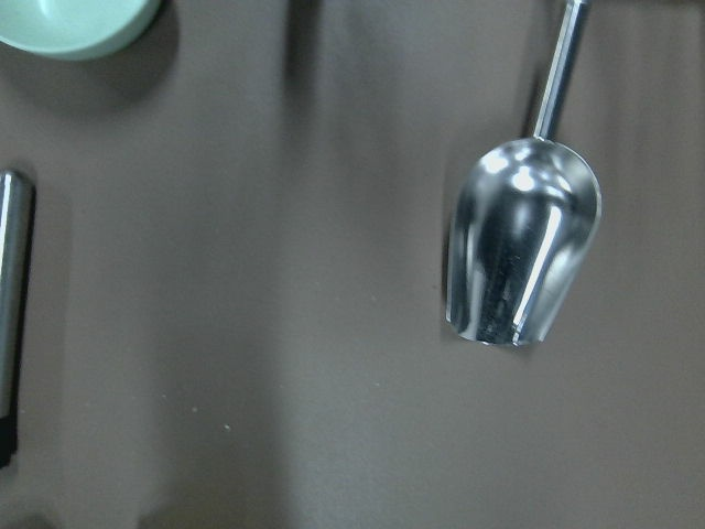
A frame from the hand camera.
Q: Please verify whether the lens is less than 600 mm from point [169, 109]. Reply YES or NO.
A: YES
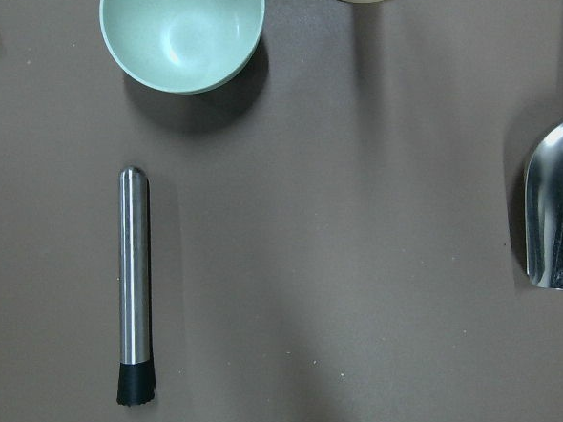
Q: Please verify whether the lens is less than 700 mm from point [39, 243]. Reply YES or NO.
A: YES
